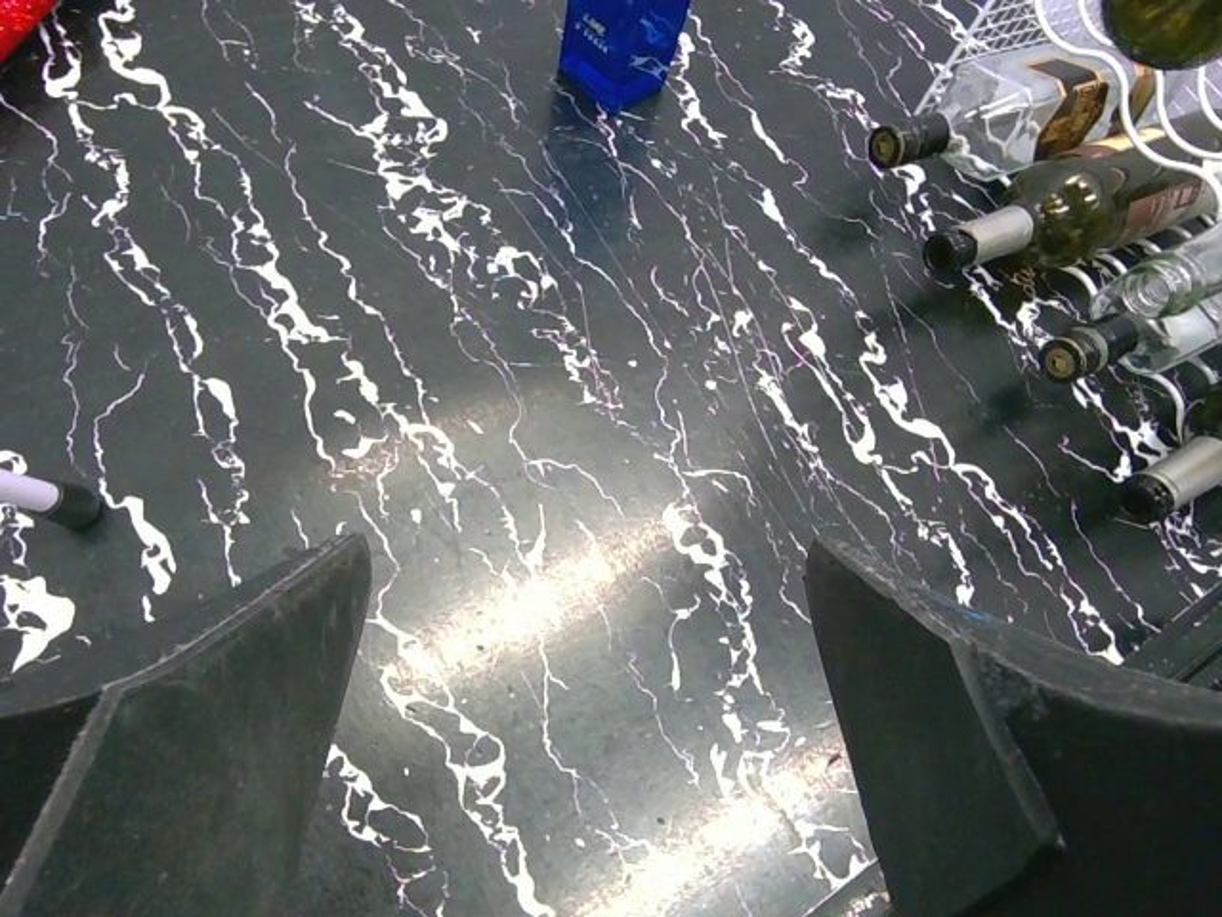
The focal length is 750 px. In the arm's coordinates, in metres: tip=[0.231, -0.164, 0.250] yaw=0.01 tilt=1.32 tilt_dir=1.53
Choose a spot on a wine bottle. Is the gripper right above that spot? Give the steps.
Wine bottle: pixel (1159, 33)
Going straight down, the gripper lands at: (495, 707)
Gap right in the picture ≈ 0.275 m
Gap up in the picture ≈ 0.285 m
Picture right, in the arm's axes = (cos(yaw), sin(yaw)) = (cos(0.01), sin(0.01)) = (1.000, 0.010)
Picture up, in the arm's axes = (-sin(yaw), cos(yaw)) = (-0.010, 1.000)
Move = gap right × picture right + gap up × picture up = 0.275 × (1.000, 0.010) + 0.285 × (-0.010, 1.000) = (0.272, 0.288) m
Goal = tip + move = (0.231, -0.164) + (0.272, 0.288) = (0.503, 0.124) m
Length of the move = √(0.272² + 0.288²) = 0.396 m
Lined up (within 0.02 m)? 0.396 ≥ 0.02, so no
